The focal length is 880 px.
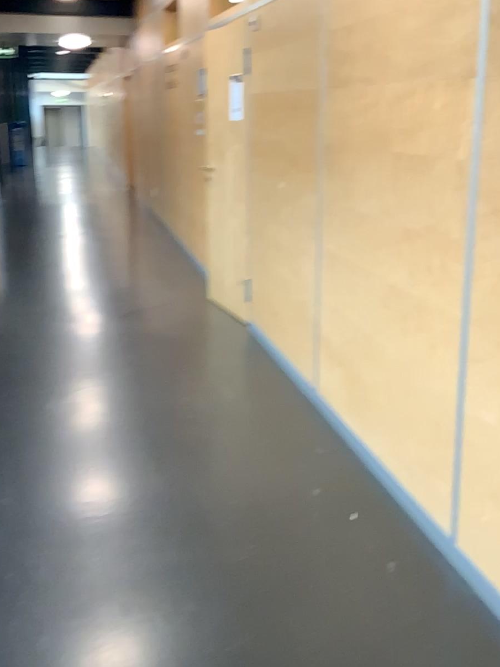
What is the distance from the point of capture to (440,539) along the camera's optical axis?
2988 millimetres

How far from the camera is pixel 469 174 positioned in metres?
2.53

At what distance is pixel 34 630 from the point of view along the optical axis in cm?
256

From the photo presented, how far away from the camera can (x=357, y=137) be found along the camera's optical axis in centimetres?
353

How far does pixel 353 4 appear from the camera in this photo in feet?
11.9

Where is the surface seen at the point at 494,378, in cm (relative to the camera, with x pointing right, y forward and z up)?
(71, 254, -13)

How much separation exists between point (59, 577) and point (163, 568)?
33cm

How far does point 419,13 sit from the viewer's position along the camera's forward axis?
9.80 feet

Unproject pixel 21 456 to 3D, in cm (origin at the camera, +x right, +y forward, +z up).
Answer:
(-98, 379, -53)

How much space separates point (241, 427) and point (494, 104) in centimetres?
214

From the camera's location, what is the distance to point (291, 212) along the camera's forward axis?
14.3 feet

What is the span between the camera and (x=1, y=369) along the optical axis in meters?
4.97

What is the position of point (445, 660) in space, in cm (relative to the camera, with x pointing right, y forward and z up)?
(53, 242, -89)

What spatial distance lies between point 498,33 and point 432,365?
1.08 meters

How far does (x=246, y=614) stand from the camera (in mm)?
2644

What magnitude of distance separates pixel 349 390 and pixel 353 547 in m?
0.76
